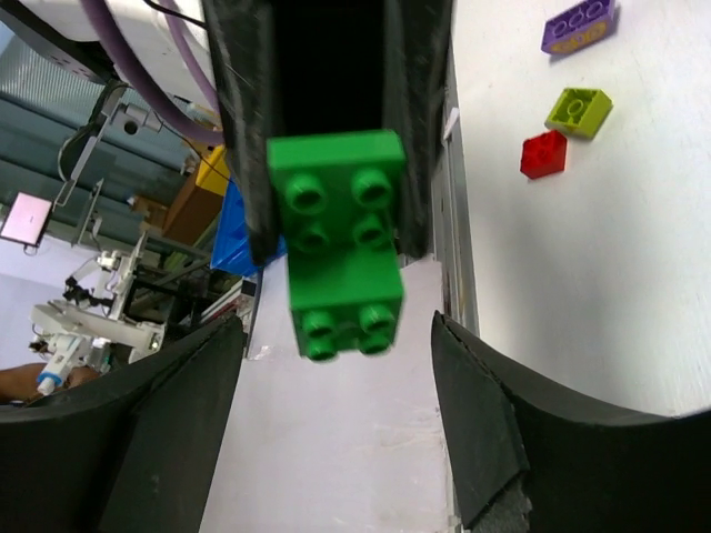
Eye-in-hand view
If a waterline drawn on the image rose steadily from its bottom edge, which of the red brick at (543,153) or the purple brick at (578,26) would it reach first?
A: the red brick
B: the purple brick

A

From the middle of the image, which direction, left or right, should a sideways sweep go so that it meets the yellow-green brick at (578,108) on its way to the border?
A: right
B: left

A

